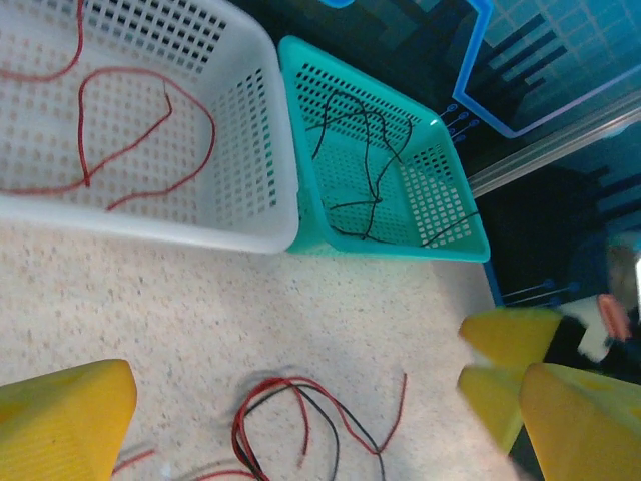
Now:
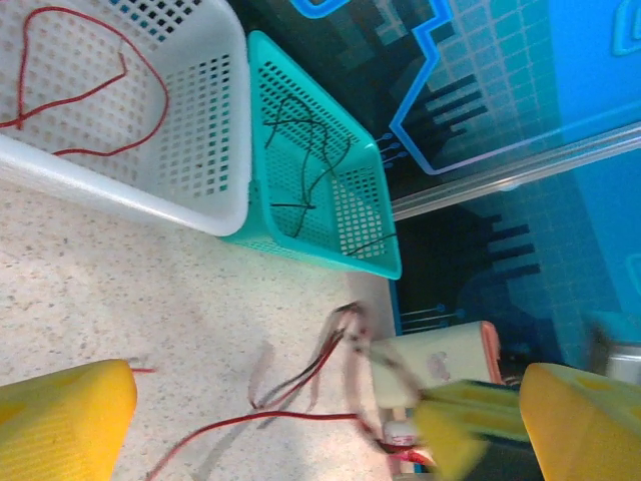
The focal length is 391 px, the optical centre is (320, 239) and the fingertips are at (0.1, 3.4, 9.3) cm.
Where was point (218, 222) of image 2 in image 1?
[269, 242]
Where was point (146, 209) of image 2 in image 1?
[200, 243]
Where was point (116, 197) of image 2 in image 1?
[171, 238]
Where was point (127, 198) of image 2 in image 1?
[181, 237]
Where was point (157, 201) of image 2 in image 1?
[210, 233]
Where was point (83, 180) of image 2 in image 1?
[140, 229]
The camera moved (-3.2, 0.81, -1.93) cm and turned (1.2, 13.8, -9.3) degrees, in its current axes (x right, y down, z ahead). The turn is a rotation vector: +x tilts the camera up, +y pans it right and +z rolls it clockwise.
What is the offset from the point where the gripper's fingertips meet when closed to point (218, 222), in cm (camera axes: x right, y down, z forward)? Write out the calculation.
Match in image 1: (269, 242)
Lens distortion: small
Without the rotation = (269, 242) rotated by (-1.2, -13.8, 9.3) degrees = (168, 234)
Parallax in x = 168 - 218 = -50 px
Pixels from centre = 168 - 320 = -152 px
Depth = (focal length * move right - pixels from centre * move ahead) / parallax = (391 * (-3.2) - (-152) * (-1.93)) / (-50) = (-1251.2 - 293.36) / (-50) = -1544.56 / (-50) = 30.9 cm
Right of the camera = (x - centre x) * depth / focal length = (218 - 320) * 30.9 / 391 = -8.1 cm
Down from the camera = (y - centre y) * depth / focal length = (222 - 239) * 30.9 / 391 = -1.3 cm
From the fingertips = (right, down, depth) - fingertips = (-8.1, -1.3, 30.9) - (0.1, 3.4, 9.3) = (-8.2, -4.7, 21.6) cm
Between the fingers? no
